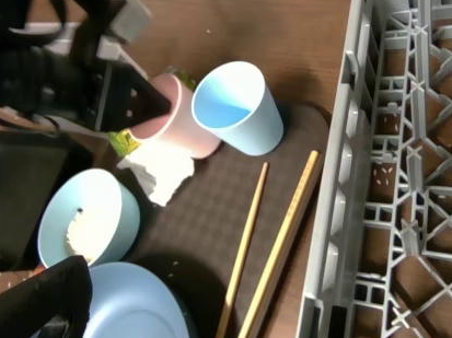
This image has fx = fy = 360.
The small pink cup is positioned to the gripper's left.
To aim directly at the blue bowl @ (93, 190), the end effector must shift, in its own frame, down.
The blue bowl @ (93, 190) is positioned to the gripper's left.
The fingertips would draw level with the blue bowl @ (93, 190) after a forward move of 30.1 centimetres.
